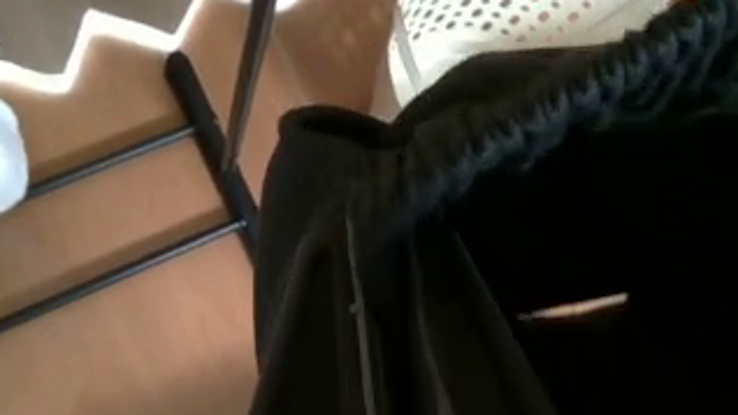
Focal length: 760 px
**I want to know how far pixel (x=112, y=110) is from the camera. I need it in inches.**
about 44.5 in

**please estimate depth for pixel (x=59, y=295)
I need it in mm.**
about 1026 mm

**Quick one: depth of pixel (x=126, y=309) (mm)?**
about 1072 mm

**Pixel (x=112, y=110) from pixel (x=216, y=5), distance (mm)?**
about 245 mm

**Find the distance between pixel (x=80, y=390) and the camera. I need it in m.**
about 1.032 m

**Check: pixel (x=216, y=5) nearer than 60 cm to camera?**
no

